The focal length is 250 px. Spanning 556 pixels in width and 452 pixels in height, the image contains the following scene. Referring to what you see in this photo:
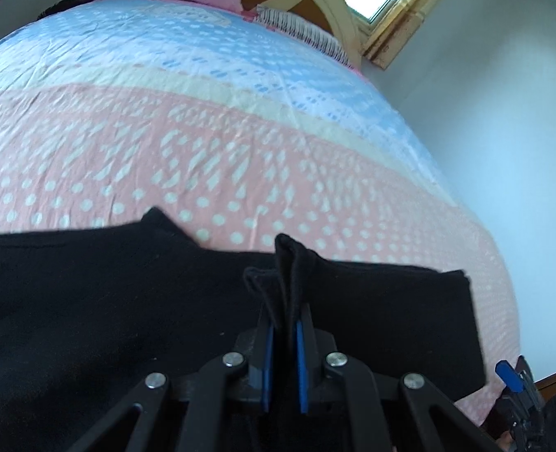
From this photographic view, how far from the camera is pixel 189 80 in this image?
272mm

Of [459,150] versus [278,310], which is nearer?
[278,310]

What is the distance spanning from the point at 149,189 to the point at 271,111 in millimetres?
218

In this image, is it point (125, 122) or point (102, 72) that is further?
point (102, 72)

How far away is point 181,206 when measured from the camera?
0.17m

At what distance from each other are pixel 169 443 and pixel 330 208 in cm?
22.7

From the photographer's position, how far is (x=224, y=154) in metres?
0.22

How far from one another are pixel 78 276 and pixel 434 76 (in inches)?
97.18

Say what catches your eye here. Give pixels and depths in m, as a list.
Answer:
- black pants (87, 320): 0.086 m

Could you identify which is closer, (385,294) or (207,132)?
(385,294)

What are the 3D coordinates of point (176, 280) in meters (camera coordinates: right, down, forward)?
(-0.051, 0.027, 0.117)

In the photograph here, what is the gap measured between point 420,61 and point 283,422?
239.5 cm

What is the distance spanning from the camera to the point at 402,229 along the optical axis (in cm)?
28.9

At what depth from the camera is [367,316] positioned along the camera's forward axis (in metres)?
0.14

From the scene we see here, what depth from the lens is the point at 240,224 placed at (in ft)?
0.59

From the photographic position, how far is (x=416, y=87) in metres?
1.75

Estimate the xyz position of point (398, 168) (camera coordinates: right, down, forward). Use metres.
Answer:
(0.236, -0.118, 0.448)

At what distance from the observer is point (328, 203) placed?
0.800ft
